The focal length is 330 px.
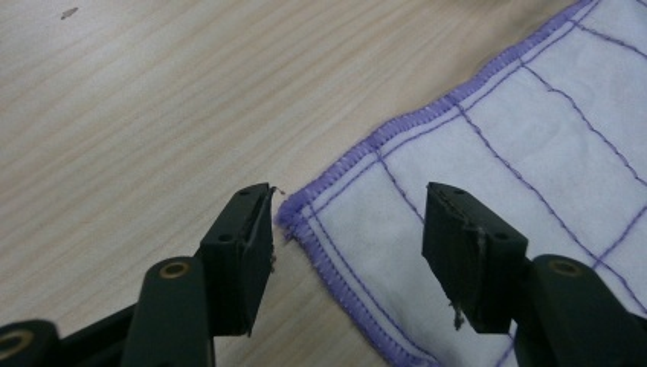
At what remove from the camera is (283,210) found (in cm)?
12.7

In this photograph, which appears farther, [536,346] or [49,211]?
[49,211]

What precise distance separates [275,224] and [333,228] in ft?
0.072

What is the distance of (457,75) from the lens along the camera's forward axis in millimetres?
153

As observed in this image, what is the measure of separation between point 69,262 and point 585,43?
24.5 cm

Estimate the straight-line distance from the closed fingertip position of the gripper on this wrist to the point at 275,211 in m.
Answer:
0.031

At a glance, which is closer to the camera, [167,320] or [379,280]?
[167,320]

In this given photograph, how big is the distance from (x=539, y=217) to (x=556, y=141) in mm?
37

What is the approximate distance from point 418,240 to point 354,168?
3.7 centimetres

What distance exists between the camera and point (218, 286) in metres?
0.071

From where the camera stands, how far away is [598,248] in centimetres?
12.8

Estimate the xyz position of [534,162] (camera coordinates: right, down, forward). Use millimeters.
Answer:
(89, -9, 139)

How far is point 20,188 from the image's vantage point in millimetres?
125

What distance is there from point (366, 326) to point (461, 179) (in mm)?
69

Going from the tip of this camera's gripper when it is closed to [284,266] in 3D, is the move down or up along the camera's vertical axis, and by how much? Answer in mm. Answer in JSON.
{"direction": "down", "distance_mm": 23}

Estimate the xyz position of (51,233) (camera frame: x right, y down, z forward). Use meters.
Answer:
(-0.100, 0.018, 0.120)

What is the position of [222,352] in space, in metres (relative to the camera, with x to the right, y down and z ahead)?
(-0.034, 0.056, 0.110)

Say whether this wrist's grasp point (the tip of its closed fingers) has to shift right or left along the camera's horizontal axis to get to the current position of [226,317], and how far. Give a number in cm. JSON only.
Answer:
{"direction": "left", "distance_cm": 3.1}

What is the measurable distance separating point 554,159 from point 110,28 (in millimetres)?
207

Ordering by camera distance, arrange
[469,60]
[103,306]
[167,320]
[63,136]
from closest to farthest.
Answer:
[167,320], [103,306], [63,136], [469,60]

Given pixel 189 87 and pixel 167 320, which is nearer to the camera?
pixel 167 320

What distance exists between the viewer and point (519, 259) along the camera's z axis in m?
0.069

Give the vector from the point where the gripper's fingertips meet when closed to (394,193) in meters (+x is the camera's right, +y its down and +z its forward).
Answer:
(0.018, -0.004, 0.018)

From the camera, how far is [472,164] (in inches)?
5.41

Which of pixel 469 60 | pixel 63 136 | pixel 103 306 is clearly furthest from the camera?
pixel 469 60

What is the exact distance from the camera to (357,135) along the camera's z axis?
140mm

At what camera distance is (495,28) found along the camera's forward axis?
163 mm
